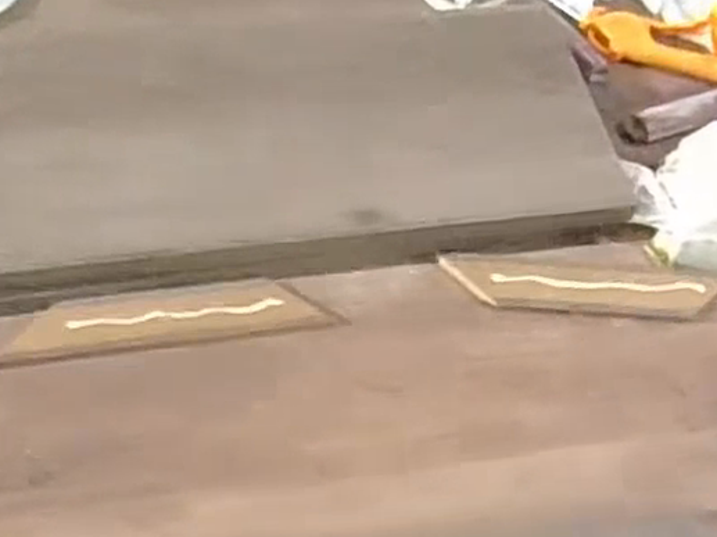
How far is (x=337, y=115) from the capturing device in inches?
29.36

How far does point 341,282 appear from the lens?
0.74m

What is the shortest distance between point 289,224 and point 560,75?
0.26m

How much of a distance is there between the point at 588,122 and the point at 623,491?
0.29m

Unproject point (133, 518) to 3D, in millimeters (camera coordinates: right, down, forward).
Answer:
(-139, 155, 615)

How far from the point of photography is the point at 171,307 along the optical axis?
0.71 m

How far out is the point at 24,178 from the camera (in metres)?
0.70

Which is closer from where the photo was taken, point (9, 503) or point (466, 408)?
point (9, 503)

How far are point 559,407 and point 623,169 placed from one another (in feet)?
0.68

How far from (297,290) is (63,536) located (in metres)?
0.23

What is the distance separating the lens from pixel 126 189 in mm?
709

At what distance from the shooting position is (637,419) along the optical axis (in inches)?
26.40

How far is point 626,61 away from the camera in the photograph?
0.89 m

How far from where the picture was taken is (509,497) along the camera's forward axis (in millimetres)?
645

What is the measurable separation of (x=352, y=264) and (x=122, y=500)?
24.6 centimetres

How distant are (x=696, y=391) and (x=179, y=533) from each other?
367 mm

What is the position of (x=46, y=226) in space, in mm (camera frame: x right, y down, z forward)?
(-212, -28, 682)

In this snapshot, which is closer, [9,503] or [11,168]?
[9,503]

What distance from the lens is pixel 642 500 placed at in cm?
63.8

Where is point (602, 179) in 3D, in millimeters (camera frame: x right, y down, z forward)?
(182, -66, 736)
